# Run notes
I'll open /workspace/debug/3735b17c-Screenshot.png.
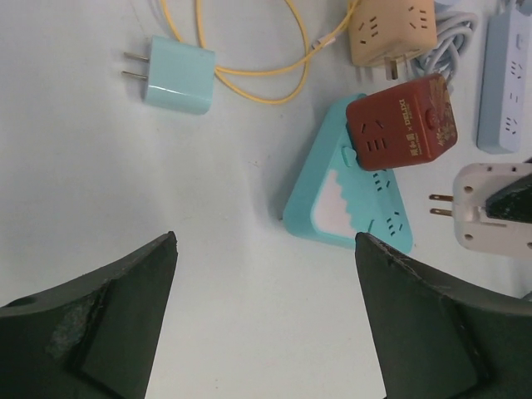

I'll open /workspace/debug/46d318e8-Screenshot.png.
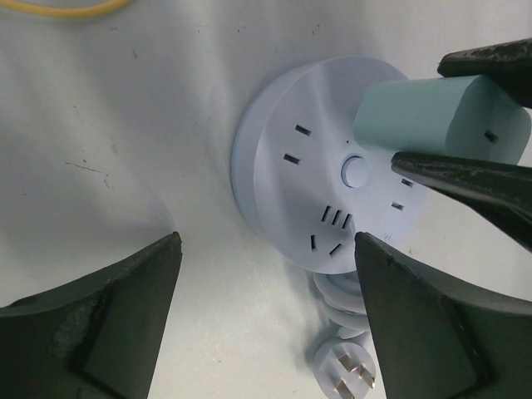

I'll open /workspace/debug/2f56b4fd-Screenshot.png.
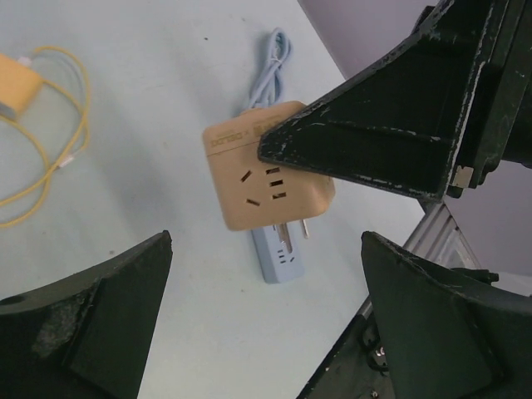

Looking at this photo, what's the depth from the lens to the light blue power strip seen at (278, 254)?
38.0 cm
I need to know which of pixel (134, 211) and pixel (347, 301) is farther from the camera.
pixel (347, 301)
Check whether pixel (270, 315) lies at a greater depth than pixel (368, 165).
yes
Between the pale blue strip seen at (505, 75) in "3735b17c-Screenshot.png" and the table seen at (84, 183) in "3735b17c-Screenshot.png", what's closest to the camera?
the table
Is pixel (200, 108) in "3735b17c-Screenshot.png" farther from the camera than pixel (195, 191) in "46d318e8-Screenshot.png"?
yes
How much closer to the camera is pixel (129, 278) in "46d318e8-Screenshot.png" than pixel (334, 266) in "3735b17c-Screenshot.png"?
19.8 cm
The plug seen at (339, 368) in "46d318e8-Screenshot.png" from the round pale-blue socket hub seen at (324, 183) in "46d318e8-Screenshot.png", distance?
11.8 cm
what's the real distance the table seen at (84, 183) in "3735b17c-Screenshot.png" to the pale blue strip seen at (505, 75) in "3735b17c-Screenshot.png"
45.5 cm
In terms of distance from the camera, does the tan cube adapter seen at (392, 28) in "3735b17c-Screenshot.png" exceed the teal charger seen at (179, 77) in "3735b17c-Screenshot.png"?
yes
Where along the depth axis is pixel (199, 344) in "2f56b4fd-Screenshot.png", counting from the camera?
32.4 cm
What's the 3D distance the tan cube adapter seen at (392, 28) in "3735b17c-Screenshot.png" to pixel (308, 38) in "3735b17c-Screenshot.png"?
7.0 cm
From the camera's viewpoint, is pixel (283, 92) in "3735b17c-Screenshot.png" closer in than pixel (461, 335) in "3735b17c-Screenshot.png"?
no
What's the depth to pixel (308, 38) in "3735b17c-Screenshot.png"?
28.5 cm
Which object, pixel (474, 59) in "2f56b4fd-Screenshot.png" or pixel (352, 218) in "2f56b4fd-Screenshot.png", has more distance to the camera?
pixel (352, 218) in "2f56b4fd-Screenshot.png"
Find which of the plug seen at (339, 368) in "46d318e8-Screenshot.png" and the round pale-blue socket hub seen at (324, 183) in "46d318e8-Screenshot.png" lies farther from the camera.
the plug
